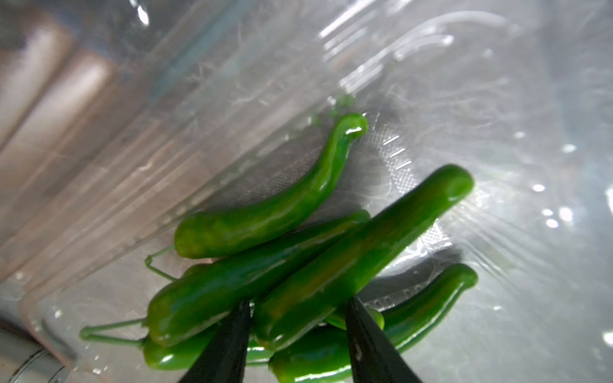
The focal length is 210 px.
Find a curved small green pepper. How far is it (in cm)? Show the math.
Location: (201, 297)
Opposite edges: (149, 327), (325, 222)
Size in pixels = sqrt((325 - 149)**2 + (327 - 222)**2) = 205 px
Physical size ~ 8.7 cm
Depth = focal length * physical size / size in pixels = 210 * 8.7 / 205 = 8.9 cm
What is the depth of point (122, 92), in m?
0.108
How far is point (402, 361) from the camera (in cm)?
6.3
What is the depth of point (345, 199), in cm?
10.6
